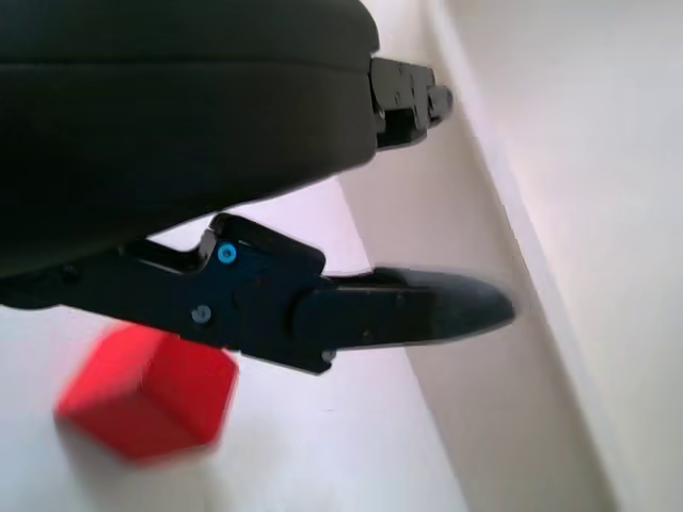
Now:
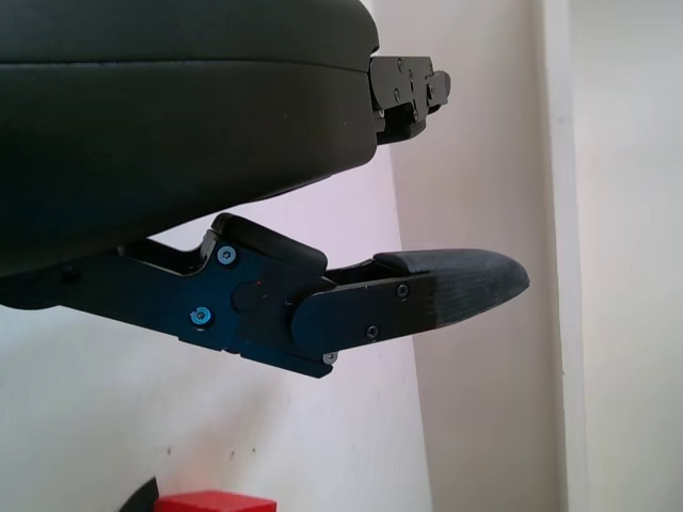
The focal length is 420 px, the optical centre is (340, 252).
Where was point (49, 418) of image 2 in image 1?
[100, 489]
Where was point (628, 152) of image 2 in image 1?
[552, 137]
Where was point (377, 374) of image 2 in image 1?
[411, 414]
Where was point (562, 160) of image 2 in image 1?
[501, 159]
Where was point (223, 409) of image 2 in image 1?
[268, 464]
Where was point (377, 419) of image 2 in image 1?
[427, 461]
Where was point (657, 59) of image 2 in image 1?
[541, 59]
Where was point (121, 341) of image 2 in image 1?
hidden
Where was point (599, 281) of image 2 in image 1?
[580, 256]
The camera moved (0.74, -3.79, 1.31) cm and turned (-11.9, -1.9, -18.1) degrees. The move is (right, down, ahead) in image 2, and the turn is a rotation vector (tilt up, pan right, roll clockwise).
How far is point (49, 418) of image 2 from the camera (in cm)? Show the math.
Same point in image 1: (100, 489)
Lens distortion: small
With the camera's turn undone = (100, 489) rotated by (11.9, 1.9, 18.1) degrees = (91, 309)
Parallax in y = 309 - 418 = -109 px
Pixels from centre = 309 - 252 = 57 px
Depth = (focal length * move down - pixels from centre * move ahead) / parallax = (420 * (-3.79) - 57 * 1.31) / (-109) = (-1591.8 - 74.67) / (-109) = -1666.47 / (-109) = 15.3 cm
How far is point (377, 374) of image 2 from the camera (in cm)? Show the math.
Same point in image 1: (411, 414)
Lens distortion: small
With the camera's turn undone = (411, 414) rotated by (11.9, 1.9, 18.1) degrees = (383, 337)
Parallax in y = 337 - 374 = -37 px
Pixels from centre = 337 - 252 = 85 px
Depth = (focal length * move down - pixels from centre * move ahead) / parallax = (420 * (-3.79) - 85 * 1.31) / (-37) = (-1591.8 - 111.35) / (-37) = -1703.15 / (-37) = 46.0 cm
